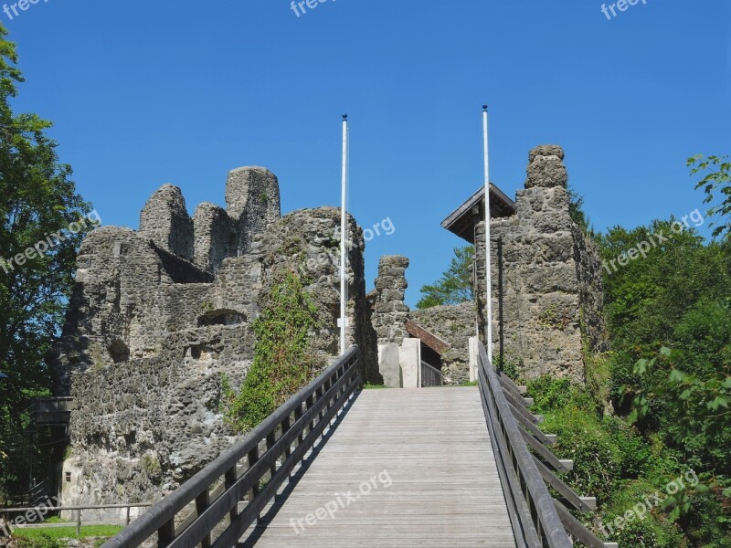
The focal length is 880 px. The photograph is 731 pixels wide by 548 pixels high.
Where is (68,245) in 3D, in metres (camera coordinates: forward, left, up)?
(34.84, 11.77, 1.14)

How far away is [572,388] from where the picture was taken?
17047 millimetres

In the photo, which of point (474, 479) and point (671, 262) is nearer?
point (474, 479)

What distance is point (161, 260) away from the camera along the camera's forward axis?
3048cm

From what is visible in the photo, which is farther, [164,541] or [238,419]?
[238,419]

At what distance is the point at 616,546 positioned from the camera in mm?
9625

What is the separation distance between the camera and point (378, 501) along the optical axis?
8.73 m

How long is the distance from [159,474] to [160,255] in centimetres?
1275

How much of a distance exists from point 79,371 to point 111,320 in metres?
2.07

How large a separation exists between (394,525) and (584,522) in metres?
7.39

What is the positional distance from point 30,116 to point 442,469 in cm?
2323

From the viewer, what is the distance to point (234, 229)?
4128cm

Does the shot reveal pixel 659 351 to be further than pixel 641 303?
No

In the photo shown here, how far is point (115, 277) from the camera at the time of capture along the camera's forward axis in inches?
1176

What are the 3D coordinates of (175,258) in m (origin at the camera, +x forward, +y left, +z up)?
(32.41, 6.98, 0.59)

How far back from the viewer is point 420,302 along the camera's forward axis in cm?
6388

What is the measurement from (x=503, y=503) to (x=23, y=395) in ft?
81.2

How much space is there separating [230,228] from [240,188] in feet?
15.7

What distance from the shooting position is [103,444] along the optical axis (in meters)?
22.4

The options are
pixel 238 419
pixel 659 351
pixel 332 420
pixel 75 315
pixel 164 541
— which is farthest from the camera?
pixel 75 315

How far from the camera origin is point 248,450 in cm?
816

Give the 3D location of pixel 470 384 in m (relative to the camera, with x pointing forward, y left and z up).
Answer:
(18.83, -2.24, -2.37)

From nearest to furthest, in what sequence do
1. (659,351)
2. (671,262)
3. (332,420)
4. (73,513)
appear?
(659,351) < (332,420) < (73,513) < (671,262)
